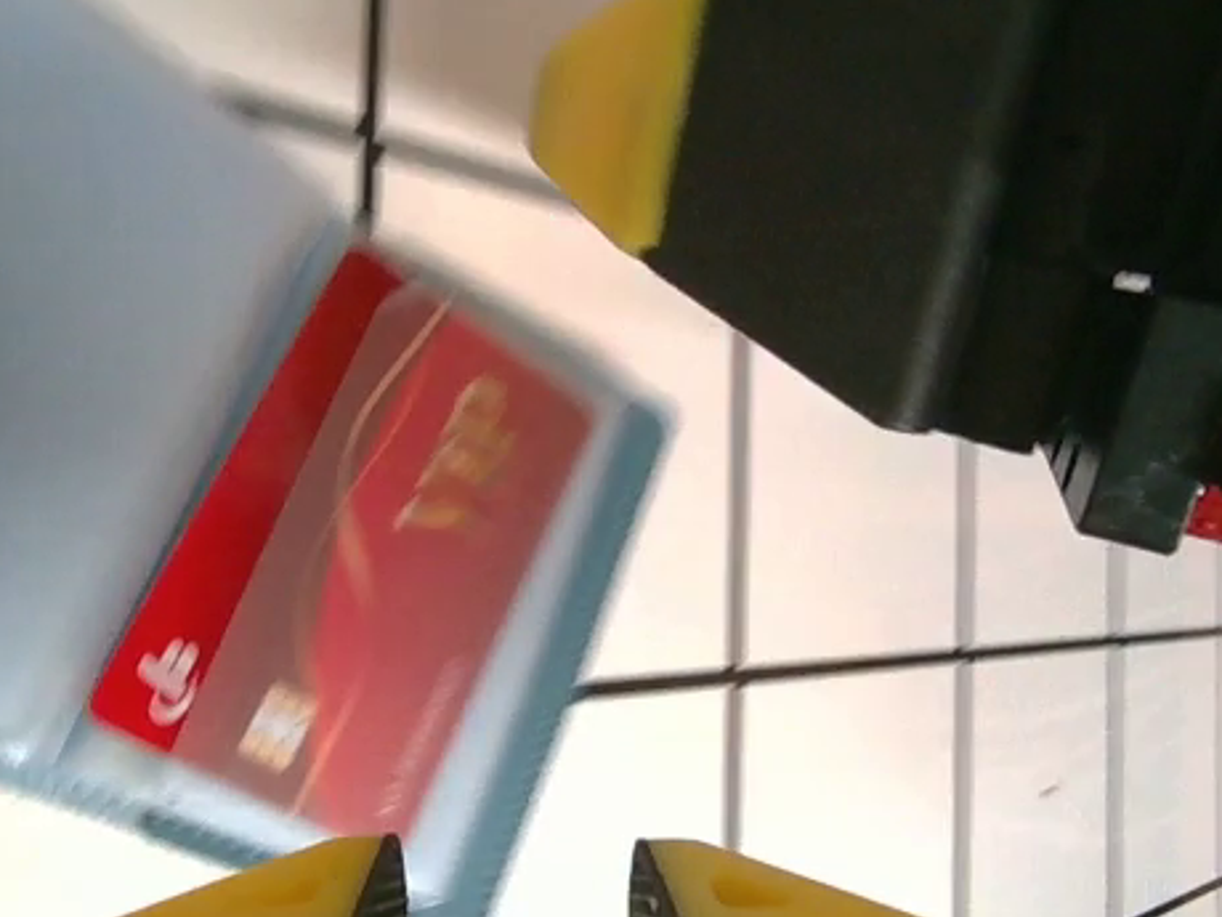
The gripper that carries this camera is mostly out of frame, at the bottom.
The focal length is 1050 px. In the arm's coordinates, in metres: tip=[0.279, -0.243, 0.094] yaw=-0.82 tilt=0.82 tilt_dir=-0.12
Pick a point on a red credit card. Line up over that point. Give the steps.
Red credit card: at (362, 578)
Spot straight below the gripper: (193, 753)
Offset right in the image ≈ 0.027 m
Offset up in the image ≈ 0.024 m
Image right, in the arm's axes = (cos(yaw), sin(yaw)) = (cos(-0.82), sin(-0.82)) = (0.682, -0.731)
Image up, in the arm's axes = (-sin(yaw), cos(yaw)) = (0.731, 0.682)
Move = offset right × image right + offset up × image up = 0.027 × (0.682, -0.731) + 0.024 × (0.731, 0.682) = (0.036, -0.003) m
New position = tip + move = (0.279, -0.243) + (0.036, -0.003) = (0.315, -0.246) m
Distance to move = √(0.036² + (-0.003)²) = 0.036 m
Lined up before the move (within 0.02 m)? 0.036 ≥ 0.02, so no
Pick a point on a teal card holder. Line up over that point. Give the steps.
Teal card holder: at (3, 312)
Spot straight below the gripper: (193, 753)
Offset right in the image ≈ -0.023 m
Offset up in the image ≈ 0.064 m
Image right, in the arm's axes = (cos(yaw), sin(yaw)) = (cos(-0.82), sin(-0.82)) = (0.682, -0.731)
Image up, in the arm's axes = (-sin(yaw), cos(yaw)) = (0.731, 0.682)
Move = offset right × image right + offset up × image up = -0.023 × (0.682, -0.731) + 0.064 × (0.731, 0.682) = (0.031, 0.060) m
New position = tip + move = (0.279, -0.243) + (0.031, 0.060) = (0.310, -0.183) m
Distance to move = √(0.031² + 0.060²) = 0.068 m
Lined up before the move (within 0.02 m)? 0.068 ≥ 0.02, so no
